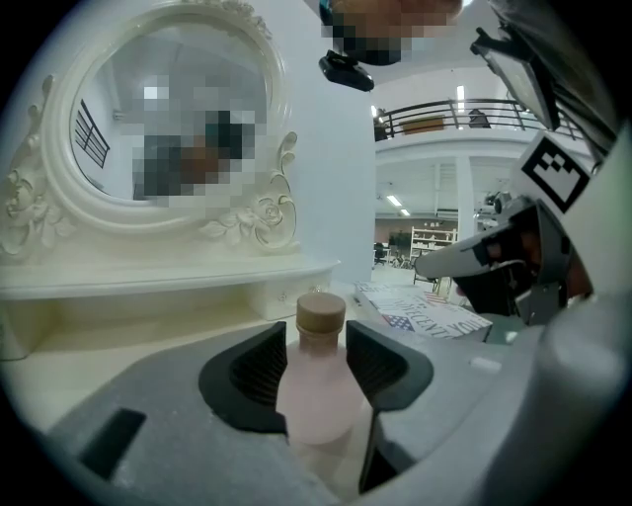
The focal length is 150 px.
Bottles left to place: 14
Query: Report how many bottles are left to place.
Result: There are 14 bottles left to place.
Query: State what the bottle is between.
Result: The bottle is between the two black jaws of the gripper.
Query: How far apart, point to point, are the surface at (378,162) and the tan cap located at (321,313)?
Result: approximately 363.0 centimetres
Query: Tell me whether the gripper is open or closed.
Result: Closed around a bottle.
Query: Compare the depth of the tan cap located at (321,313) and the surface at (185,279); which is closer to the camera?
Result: the tan cap located at (321,313)
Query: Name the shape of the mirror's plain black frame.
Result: The frame is ornate and white, and it's rounded.
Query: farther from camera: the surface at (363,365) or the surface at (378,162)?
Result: the surface at (378,162)
